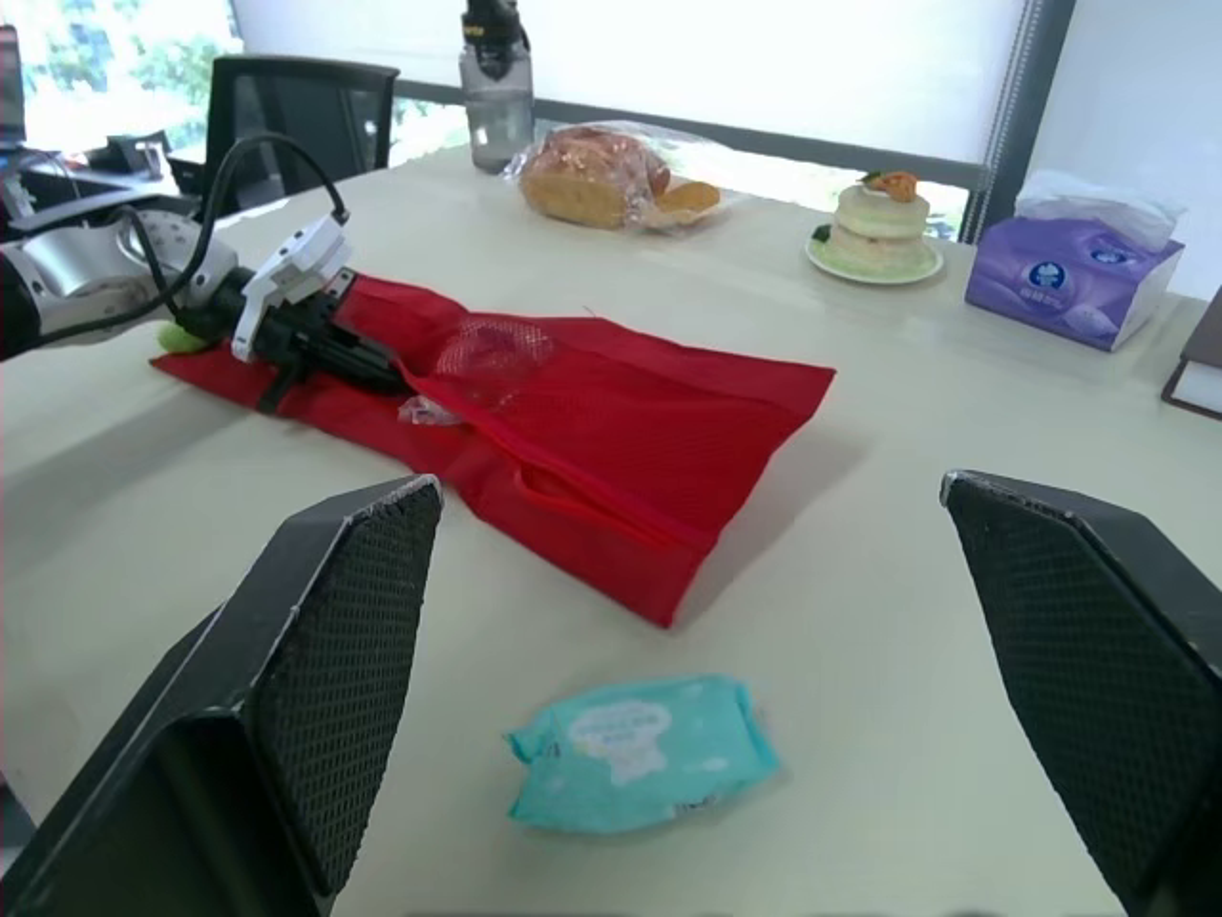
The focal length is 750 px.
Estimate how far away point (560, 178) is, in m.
0.721
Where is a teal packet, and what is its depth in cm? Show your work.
Position in the image: (634, 755)
Endpoints: (523, 784), (755, 721)
Size in pixels = √((755 − 523)² + (784 − 721)²) = 240 px
Physical size ≈ 9.3 cm
Distance = focal length × physical size ÷ size in pixels = 750 × 9.3 ÷ 240 = 29.1 cm
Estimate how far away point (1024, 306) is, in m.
0.572
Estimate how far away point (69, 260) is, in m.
0.411
